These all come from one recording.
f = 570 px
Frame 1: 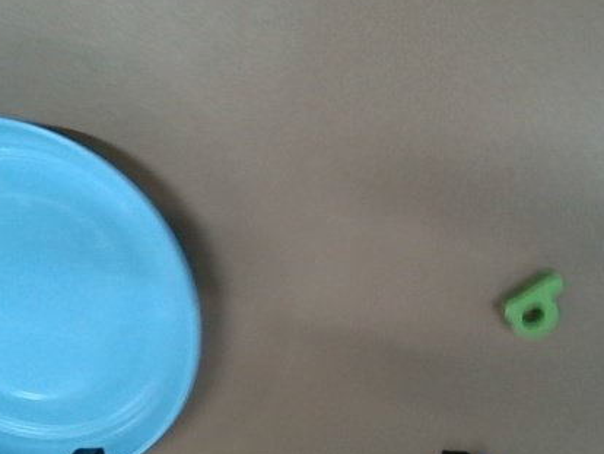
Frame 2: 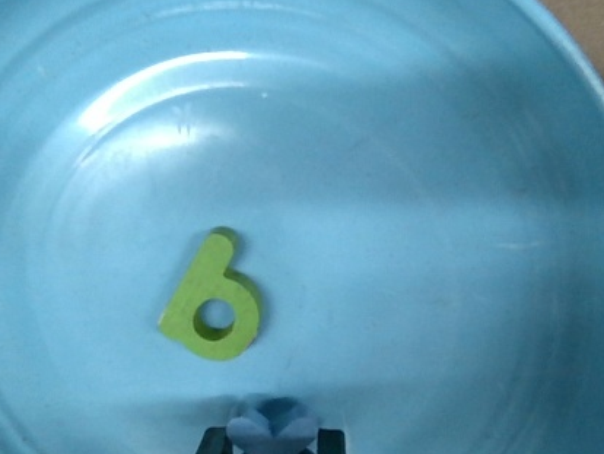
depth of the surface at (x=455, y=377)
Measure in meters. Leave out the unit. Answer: 0.154
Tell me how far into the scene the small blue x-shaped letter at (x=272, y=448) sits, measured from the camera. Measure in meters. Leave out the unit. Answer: 0.149
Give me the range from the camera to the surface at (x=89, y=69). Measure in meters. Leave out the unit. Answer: 0.140
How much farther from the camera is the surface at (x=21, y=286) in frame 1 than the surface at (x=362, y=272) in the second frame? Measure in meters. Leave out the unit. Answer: 0.150
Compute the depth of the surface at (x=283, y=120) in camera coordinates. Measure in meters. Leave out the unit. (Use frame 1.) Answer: 0.278
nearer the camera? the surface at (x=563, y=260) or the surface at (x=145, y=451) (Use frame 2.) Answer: surface at (x=563, y=260)
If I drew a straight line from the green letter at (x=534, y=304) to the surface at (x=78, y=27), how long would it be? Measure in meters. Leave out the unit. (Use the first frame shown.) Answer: 0.261
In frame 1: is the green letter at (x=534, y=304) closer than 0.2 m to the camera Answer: No
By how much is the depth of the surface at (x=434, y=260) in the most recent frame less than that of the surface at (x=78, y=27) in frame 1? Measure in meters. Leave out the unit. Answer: 0.127
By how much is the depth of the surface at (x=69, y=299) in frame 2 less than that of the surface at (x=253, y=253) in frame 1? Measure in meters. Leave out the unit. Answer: 0.138
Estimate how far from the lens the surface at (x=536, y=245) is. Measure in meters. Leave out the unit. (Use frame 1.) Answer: 0.283
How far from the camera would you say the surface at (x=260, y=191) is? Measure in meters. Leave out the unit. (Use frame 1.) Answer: 0.286
